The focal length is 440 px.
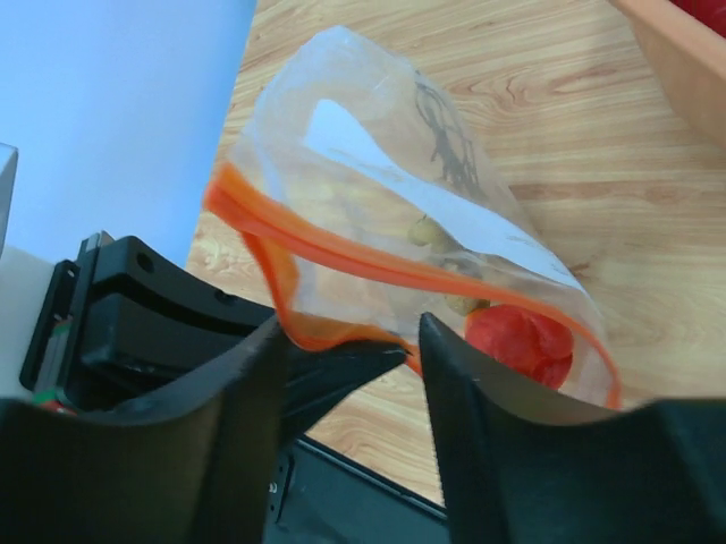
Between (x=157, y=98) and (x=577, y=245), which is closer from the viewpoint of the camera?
(x=577, y=245)

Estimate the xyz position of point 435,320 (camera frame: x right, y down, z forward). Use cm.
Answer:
(2.5, 1.6, 14.3)

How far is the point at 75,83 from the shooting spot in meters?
0.626

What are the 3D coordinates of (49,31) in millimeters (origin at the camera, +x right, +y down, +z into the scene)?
(-427, -331, 601)

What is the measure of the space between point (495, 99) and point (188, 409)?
40.8cm

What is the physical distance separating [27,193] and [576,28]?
686mm

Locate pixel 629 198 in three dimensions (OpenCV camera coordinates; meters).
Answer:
(0.194, -0.051, 0.311)

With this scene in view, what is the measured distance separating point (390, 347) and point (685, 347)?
21.0 centimetres

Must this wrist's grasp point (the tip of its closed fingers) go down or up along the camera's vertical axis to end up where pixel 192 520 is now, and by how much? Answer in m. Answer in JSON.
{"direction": "down", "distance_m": 0.020}

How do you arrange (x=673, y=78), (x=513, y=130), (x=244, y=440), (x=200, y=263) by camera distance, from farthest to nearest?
1. (x=200, y=263)
2. (x=513, y=130)
3. (x=673, y=78)
4. (x=244, y=440)

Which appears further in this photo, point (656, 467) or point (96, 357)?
point (96, 357)

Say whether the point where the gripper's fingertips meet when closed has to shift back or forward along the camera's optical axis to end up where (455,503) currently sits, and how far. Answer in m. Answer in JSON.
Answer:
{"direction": "back", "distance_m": 0.042}

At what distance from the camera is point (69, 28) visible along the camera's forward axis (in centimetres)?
61.7

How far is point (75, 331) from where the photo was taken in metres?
0.125

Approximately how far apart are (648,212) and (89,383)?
33.7cm

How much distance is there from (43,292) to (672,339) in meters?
0.333

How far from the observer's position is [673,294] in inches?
11.08

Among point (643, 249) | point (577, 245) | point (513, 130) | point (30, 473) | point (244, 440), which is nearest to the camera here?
point (30, 473)

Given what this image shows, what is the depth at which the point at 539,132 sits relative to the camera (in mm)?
367

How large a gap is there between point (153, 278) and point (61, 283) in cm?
2.9

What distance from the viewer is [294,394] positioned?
17.6 centimetres

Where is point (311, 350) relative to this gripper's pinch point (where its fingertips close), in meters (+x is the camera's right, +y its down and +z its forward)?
(-0.016, 0.010, 0.016)

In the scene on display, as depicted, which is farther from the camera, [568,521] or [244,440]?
[244,440]

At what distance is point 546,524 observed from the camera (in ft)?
0.203

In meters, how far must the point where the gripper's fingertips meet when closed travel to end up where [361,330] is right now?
0.026

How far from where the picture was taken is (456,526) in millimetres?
106

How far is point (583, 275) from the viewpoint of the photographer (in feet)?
1.048
